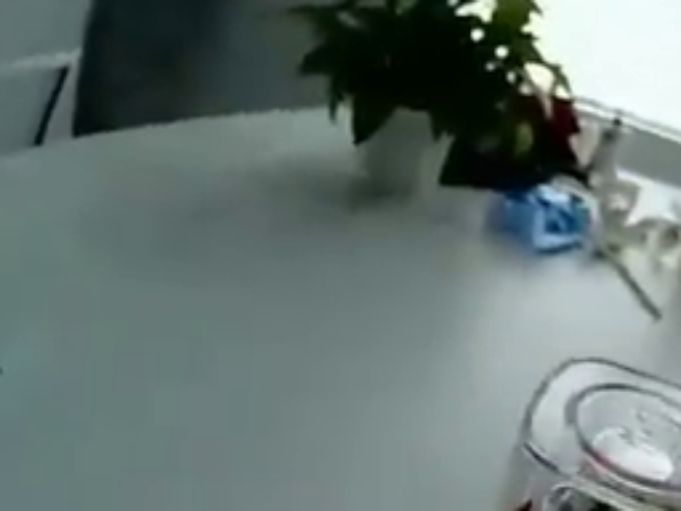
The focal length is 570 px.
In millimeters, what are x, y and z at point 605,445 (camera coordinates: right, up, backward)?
(40, -30, -77)

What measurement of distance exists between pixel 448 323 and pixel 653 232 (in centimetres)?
47.5

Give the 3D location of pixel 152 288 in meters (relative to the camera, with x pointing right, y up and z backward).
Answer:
(-0.162, -0.023, -0.459)

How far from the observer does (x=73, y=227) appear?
0.56 metres

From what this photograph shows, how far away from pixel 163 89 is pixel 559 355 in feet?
9.15

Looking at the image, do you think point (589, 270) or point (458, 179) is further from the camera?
point (458, 179)

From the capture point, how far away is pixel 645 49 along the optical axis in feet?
5.81

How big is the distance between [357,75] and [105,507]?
0.61 m

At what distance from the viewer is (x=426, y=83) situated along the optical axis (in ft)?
2.32

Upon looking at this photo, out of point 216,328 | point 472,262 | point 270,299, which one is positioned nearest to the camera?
point 216,328

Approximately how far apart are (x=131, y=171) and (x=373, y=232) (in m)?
0.38

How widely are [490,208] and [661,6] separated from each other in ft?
5.14

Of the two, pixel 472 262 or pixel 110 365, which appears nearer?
pixel 110 365

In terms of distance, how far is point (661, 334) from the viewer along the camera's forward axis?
48.6 centimetres

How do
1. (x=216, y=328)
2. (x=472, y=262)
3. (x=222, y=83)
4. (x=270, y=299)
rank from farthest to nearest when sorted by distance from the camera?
(x=222, y=83), (x=472, y=262), (x=270, y=299), (x=216, y=328)

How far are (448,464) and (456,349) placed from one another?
135 mm

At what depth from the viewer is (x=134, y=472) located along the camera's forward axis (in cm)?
27.1

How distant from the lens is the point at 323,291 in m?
0.49

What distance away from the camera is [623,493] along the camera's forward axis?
6.9 centimetres

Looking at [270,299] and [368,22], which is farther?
[368,22]

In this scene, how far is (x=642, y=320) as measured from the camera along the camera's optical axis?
513 mm

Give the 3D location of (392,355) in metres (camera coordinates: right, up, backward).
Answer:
(0.037, -0.072, -0.404)

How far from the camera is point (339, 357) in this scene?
394mm
